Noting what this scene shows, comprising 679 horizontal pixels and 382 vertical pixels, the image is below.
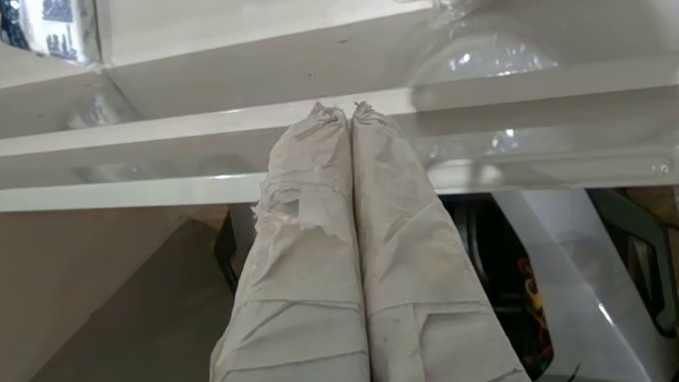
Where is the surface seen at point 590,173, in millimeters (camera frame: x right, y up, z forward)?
(103, 8, 270)

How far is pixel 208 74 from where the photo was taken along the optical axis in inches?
19.62

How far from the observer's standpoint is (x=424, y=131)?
31.6cm

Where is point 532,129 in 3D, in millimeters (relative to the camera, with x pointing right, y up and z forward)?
(85, 28, 289)

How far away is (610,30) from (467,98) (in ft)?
0.315

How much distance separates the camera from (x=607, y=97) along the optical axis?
0.295 m

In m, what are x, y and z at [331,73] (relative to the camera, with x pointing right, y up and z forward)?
(-0.006, 0.079, 0.426)

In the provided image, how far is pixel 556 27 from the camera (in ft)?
1.235

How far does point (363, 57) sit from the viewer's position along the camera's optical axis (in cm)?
43.3

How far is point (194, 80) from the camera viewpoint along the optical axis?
0.497 metres

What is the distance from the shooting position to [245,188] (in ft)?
1.138

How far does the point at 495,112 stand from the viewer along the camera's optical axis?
31.5 centimetres

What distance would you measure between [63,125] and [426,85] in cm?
32.1

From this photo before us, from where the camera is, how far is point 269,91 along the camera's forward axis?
43.6cm
